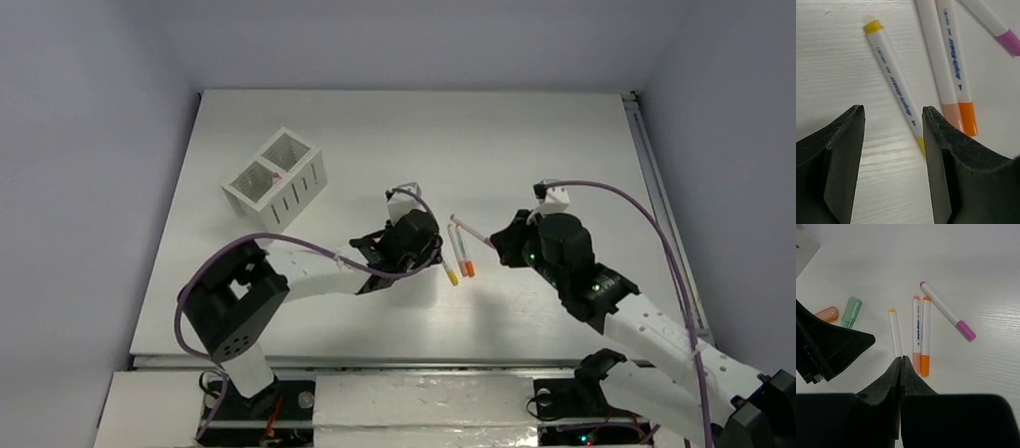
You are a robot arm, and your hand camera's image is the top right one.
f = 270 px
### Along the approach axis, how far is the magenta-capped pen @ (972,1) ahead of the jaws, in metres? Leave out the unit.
0.099

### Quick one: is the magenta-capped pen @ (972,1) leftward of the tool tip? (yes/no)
No.

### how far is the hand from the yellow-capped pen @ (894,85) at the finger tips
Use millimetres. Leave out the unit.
43

